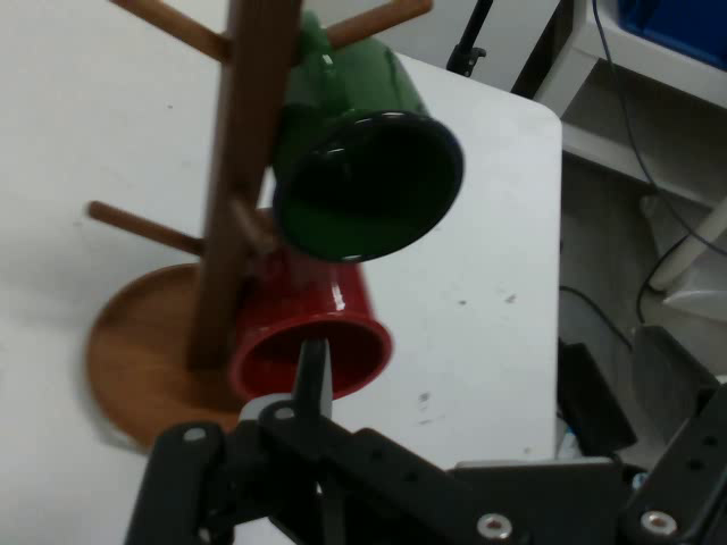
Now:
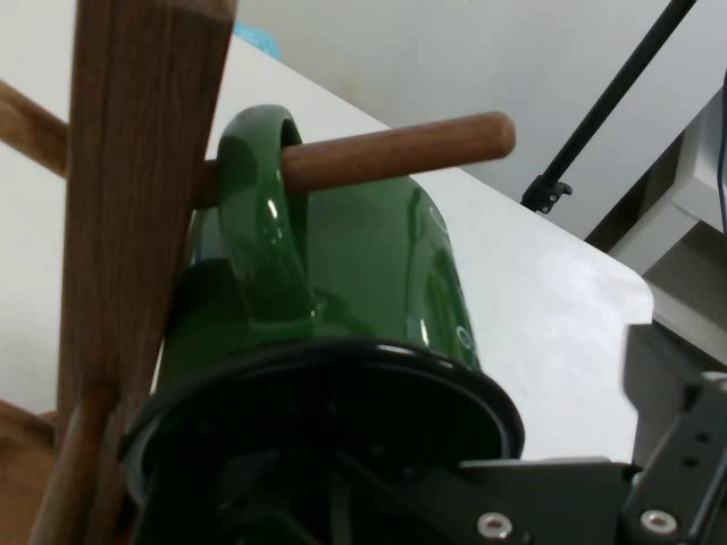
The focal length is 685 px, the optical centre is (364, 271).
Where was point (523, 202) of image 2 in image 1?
[448, 68]
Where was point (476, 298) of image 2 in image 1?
hidden
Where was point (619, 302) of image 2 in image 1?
[535, 133]
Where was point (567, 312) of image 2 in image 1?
[497, 148]
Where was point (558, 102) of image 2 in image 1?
out of view
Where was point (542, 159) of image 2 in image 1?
[456, 30]
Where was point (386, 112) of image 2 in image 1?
hidden
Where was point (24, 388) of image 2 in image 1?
[123, 268]
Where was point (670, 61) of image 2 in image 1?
out of view
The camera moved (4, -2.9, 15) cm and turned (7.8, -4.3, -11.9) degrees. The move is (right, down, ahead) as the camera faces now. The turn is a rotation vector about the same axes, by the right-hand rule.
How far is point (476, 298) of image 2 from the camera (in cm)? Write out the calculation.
In image 1: hidden, so can't triangulate
Depth ≈ 53.6 cm
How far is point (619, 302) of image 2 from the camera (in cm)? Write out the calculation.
In image 1: (535, 133)
Lens distortion: small
With the camera's turn undone = (535, 133) rotated by (-7.8, 4.3, 11.9) degrees = (603, 269)
Disparity in y = 269 − 302 = -33 px
Pixels from centre = 269 − 271 = -2 px
Depth = (focal length × move down − pixels from centre × move ahead) ÷ disparity = (685 × (-2.9) − (-2) × 15) ÷ (-33) = (-1986.5 − (-30)) ÷ (-33) = -1956.5 ÷ (-33) = 59.3 cm
